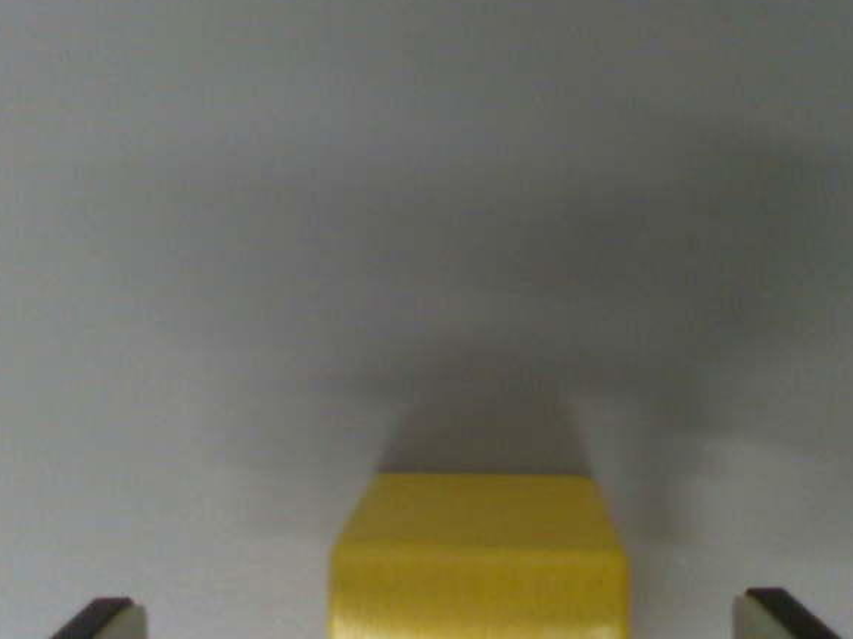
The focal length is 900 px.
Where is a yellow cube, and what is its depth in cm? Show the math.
Location: (455, 557)
Endpoints: (332, 556), (623, 556)
Size in pixels = 623 - 332 = 291 px
Real size: about 4.3 cm
Distance = focal length * real size / size in pixels = 900 * 4.3 / 291 = 13.3 cm
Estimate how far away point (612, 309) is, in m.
0.172
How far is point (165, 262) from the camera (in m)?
0.175
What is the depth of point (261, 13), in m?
0.170
